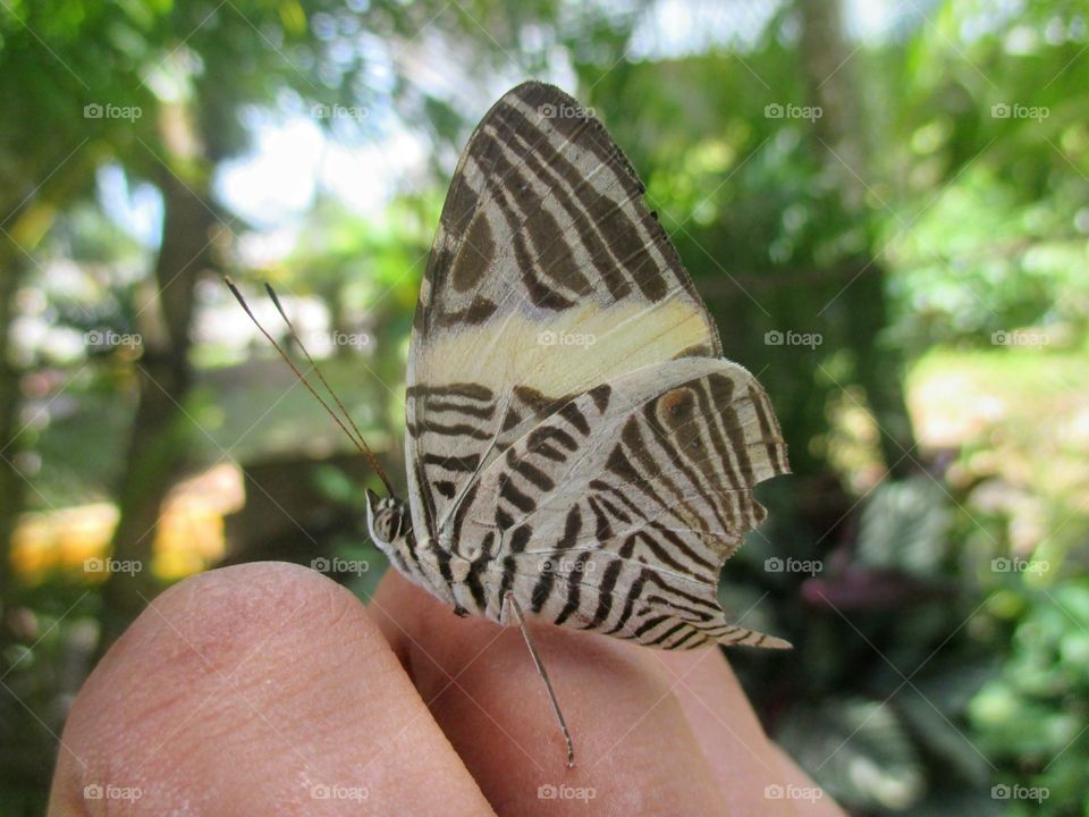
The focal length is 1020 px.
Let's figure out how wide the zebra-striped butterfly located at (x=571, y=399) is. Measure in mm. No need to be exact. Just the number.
26
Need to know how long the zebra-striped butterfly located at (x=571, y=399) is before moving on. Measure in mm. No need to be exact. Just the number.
44
